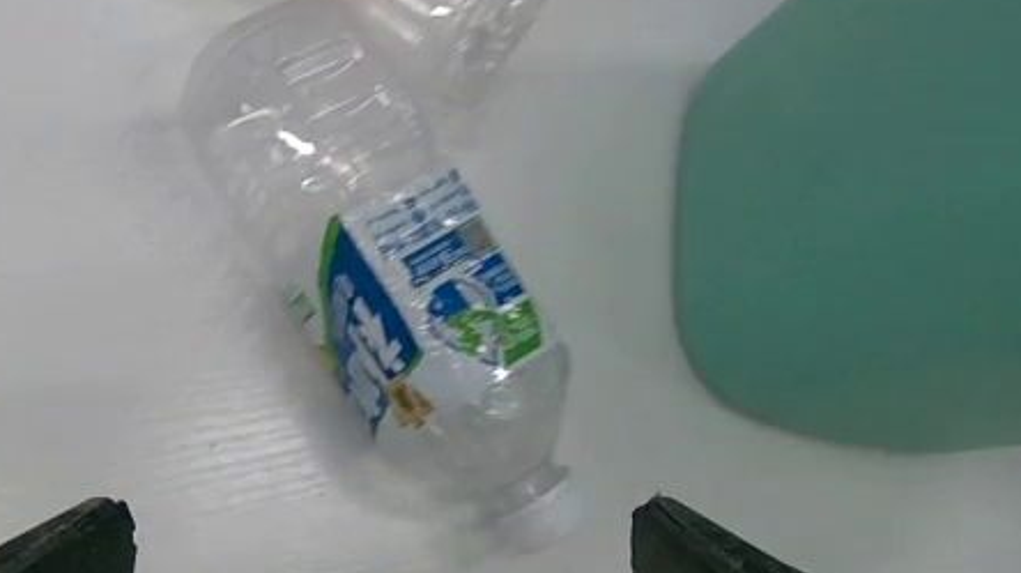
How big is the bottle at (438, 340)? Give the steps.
Actual span ≈ 19.5 cm
Edges: (237, 27), (562, 534)
Span in pixels = √((562 − 237)² + (534 − 27)²) = 602 px
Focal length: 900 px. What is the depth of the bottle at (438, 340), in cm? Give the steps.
Depth = focal length × actual span / span in pixels = 900 × 19.5 / 602 = 29.2 cm
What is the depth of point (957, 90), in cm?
27.1
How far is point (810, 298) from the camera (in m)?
0.33
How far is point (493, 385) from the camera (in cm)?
28.4
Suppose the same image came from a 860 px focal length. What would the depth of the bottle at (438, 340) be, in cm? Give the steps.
Depth = focal length × actual span / span in pixels = 860 × 19.5 / 602 = 27.9 cm
